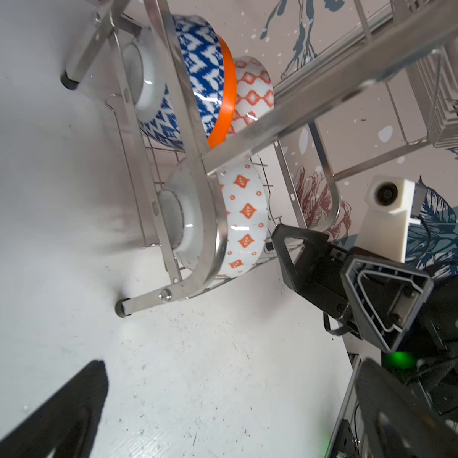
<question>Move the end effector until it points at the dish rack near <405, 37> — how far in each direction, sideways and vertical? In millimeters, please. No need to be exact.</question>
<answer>right by 68 mm; up by 103 mm</answer>
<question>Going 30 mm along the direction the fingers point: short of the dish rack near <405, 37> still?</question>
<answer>yes</answer>
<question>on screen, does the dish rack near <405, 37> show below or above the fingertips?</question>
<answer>above</answer>
